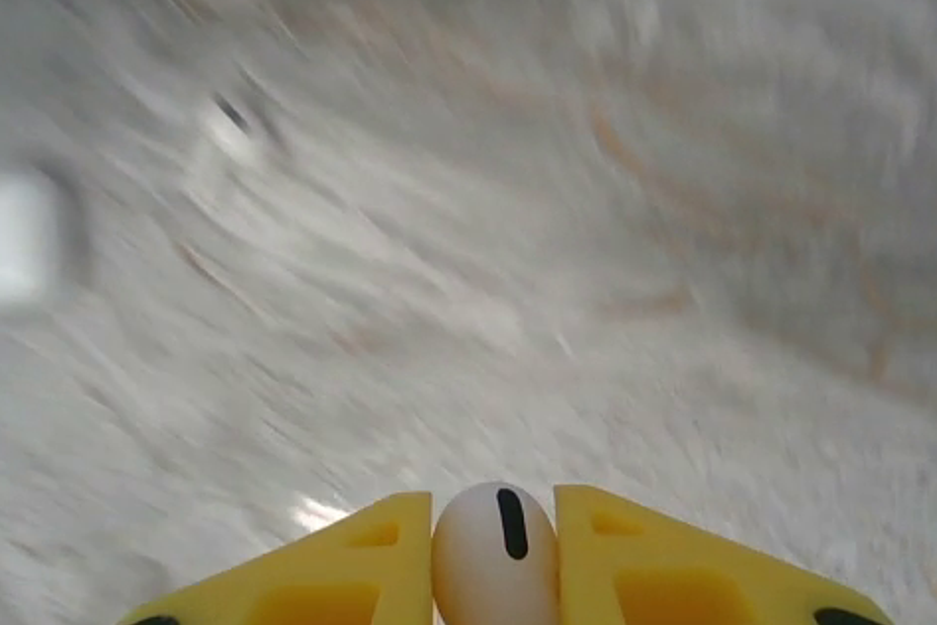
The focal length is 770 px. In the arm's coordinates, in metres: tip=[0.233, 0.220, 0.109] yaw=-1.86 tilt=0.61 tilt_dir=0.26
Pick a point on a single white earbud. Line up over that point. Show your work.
Single white earbud: pixel (501, 582)
Where the gripper would land: (495, 530)
Error right in the picture: about 0.004 m
Error up in the picture: about -0.002 m
Picture right, in the arm's axes = (cos(yaw), sin(yaw)) = (cos(-1.86), sin(-1.86)) = (-0.285, -0.958)
Picture up, in the arm's axes = (-sin(yaw), cos(yaw)) = (0.958, -0.285)
Move = error right * picture right + error up * picture up = 0.004 * (-0.285, -0.958) + (-0.002) * (0.958, -0.285) = (-0.003, -0.003) m
Goal = tip + move = (0.233, 0.220) + (-0.003, -0.003) = (0.230, 0.217) m
Length of the move = sqrt((-0.003)^2 + (-0.003)^2) = 0.004 m
Lined up before moving (within 0.02 m)? 0.004 < 0.02, so yes
